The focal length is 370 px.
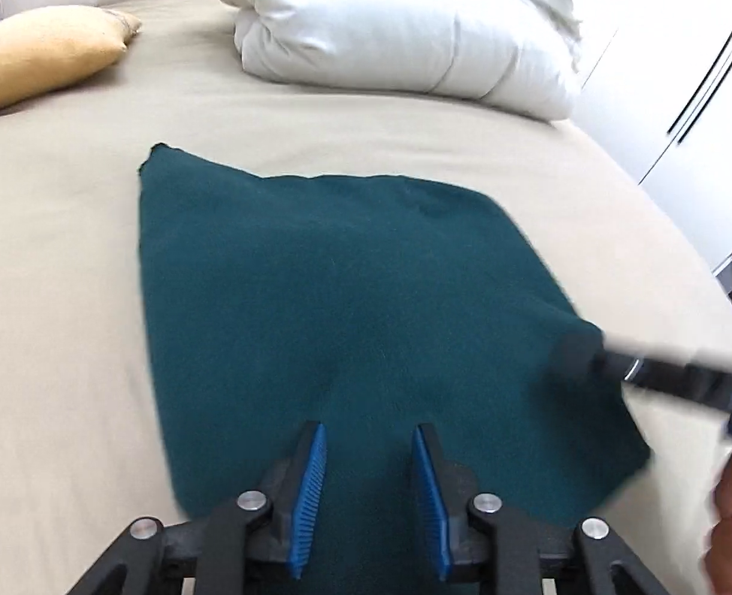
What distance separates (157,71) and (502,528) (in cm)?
58.0

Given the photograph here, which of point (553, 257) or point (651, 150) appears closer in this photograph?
point (553, 257)

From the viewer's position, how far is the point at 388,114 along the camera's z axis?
0.396 metres

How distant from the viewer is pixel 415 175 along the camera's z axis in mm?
330

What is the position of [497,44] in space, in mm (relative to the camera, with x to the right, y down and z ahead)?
(177, -354, 392)

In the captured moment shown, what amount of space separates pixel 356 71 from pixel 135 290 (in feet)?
1.123

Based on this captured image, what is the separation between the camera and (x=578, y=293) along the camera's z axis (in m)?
0.304

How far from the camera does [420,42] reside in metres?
0.358

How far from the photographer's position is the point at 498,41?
390 mm

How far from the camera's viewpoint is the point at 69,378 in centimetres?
13.4

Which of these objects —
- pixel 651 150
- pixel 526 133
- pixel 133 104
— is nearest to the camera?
pixel 133 104

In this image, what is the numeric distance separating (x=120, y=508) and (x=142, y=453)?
28mm

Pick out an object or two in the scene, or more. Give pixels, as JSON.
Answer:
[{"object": "yellow cushion", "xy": [7, 65]}, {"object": "teal garment", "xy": [341, 305]}, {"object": "beige bed sheet", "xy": [18, 294]}]

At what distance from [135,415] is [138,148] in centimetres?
23.9

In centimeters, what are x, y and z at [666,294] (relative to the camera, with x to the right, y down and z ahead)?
(43.3, -1.7, 39.8)

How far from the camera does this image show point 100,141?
0.828ft

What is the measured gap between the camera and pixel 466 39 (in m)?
0.373

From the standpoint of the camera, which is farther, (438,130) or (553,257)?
(438,130)
